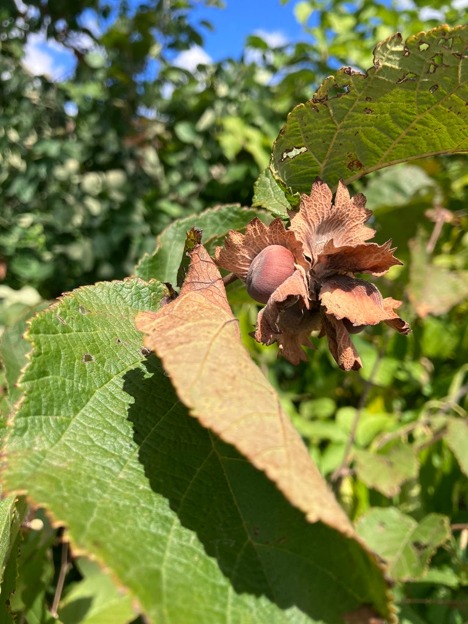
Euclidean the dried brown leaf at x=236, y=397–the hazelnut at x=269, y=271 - 4 centimeters
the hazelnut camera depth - 20 centimeters
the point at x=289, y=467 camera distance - 16 centimeters
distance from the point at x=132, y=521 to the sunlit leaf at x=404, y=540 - 30 centimeters
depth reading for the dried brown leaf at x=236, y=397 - 17 centimeters
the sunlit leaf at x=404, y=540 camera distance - 43 centimeters
